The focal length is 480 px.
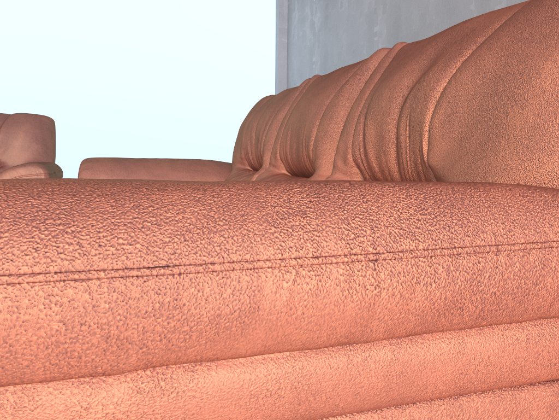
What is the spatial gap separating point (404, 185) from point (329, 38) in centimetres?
357

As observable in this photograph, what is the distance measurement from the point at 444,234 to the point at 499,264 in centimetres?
6

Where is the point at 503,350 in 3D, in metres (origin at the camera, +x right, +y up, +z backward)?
(0.22, -0.14, -0.47)

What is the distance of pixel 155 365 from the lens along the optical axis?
36 cm

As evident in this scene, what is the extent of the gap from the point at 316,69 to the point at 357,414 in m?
3.84

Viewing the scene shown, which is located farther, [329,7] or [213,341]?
[329,7]

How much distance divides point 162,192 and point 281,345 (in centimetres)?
15

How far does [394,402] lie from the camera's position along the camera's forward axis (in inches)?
17.8

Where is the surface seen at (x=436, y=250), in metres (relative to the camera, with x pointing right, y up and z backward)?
(0.13, -0.03, -0.41)

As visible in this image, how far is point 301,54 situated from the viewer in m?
4.37

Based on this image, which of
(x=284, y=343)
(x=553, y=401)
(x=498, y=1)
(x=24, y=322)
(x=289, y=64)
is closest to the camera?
(x=24, y=322)

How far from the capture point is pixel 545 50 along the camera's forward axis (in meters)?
0.67

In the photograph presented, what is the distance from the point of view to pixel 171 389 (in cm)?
37

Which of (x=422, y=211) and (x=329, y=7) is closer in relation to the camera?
(x=422, y=211)

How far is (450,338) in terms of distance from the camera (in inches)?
18.0

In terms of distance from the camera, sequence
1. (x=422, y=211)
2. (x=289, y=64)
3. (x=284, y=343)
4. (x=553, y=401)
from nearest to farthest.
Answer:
(x=284, y=343), (x=422, y=211), (x=553, y=401), (x=289, y=64)

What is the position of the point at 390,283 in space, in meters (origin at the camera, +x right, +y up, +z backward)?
(0.09, -0.06, -0.40)

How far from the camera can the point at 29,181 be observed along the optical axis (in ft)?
1.24

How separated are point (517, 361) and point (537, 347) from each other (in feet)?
0.09

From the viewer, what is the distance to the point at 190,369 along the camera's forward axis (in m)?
0.38

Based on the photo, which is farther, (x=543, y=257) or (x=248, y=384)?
(x=543, y=257)

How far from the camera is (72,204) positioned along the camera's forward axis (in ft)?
1.15

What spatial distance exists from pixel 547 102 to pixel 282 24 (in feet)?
14.4
